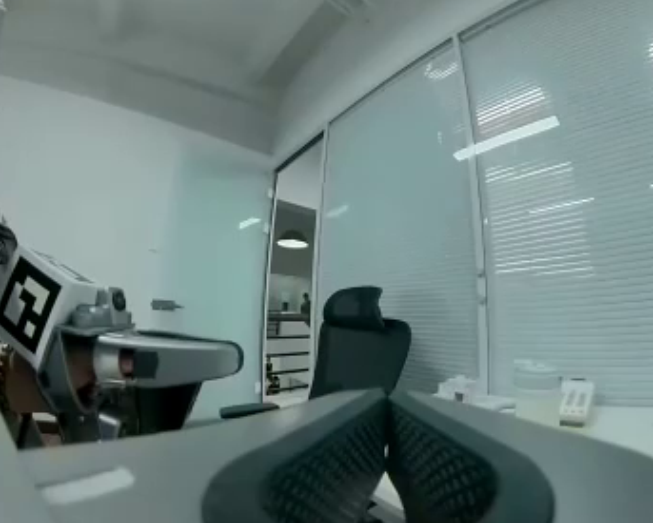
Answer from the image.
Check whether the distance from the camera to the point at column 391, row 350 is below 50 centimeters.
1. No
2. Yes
1
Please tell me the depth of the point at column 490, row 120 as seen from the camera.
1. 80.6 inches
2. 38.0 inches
2
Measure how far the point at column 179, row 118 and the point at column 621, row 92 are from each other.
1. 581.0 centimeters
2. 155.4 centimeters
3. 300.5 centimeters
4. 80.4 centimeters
3
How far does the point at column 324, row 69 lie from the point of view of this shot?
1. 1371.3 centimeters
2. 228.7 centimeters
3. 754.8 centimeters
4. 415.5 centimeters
2
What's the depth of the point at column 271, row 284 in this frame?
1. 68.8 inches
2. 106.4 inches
2
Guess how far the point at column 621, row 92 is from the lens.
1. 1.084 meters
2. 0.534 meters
2
